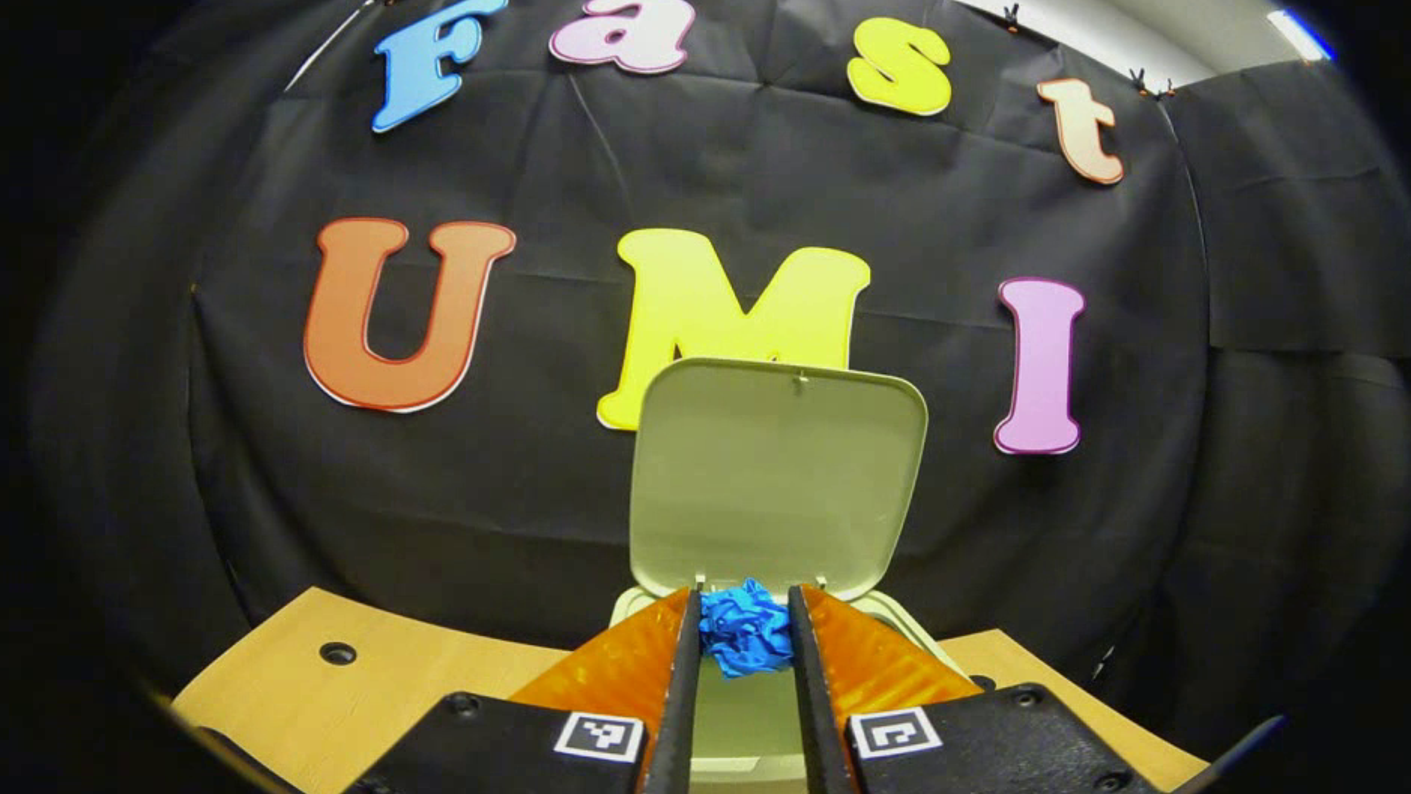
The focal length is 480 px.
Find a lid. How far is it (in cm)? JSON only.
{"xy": [777, 444], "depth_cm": 28.1}
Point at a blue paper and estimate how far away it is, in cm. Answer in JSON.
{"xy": [744, 621], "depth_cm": 12.1}
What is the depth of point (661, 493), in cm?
28.7
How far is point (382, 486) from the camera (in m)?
0.481
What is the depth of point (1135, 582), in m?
0.610
